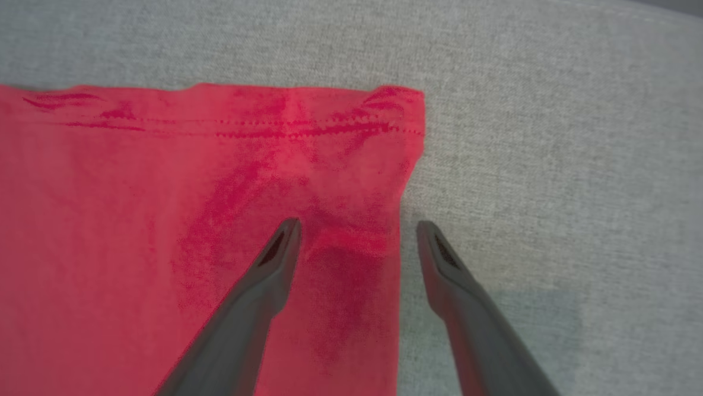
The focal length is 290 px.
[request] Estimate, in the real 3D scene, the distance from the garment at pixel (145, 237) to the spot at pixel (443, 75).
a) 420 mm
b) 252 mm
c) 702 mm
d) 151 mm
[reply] d) 151 mm
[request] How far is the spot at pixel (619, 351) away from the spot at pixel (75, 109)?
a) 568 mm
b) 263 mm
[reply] b) 263 mm
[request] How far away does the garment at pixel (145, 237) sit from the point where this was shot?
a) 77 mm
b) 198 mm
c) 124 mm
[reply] c) 124 mm
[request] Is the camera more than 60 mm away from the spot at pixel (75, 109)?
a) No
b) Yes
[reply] b) Yes
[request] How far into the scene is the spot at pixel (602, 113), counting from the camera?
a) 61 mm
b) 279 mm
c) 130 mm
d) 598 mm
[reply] c) 130 mm
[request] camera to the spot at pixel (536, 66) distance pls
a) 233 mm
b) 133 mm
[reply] b) 133 mm
